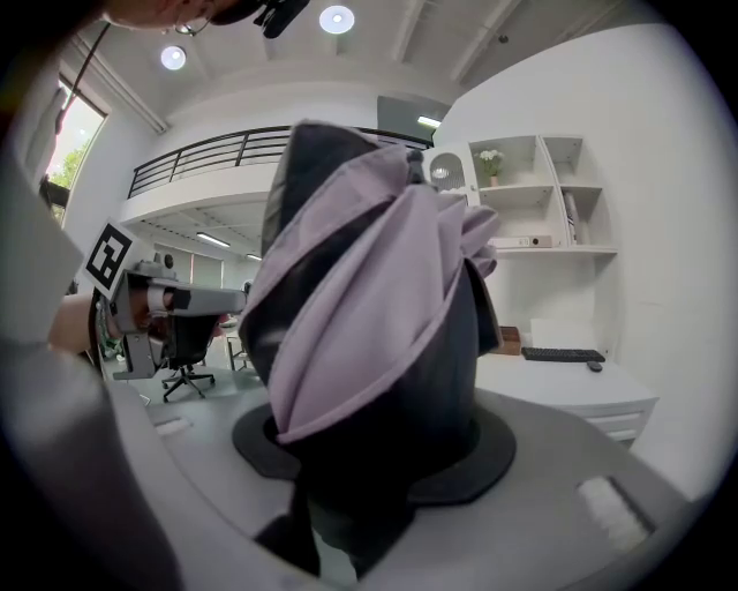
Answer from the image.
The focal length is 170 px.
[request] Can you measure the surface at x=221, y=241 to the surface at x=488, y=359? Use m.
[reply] 5.22
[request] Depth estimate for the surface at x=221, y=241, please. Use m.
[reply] 3.39
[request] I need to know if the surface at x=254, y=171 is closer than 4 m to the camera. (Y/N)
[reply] Y
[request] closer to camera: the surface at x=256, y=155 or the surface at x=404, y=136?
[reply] surface at x=256, y=155
